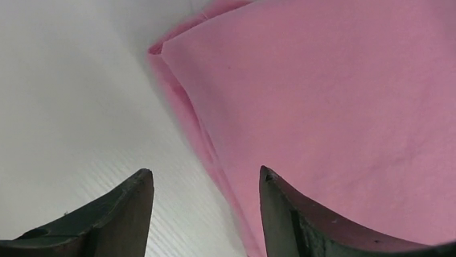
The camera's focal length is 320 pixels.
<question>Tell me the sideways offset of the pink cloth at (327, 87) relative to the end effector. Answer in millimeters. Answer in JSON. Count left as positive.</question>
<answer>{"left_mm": -83}</answer>
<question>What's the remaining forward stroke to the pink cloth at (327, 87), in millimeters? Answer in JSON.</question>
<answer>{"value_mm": 82}</answer>
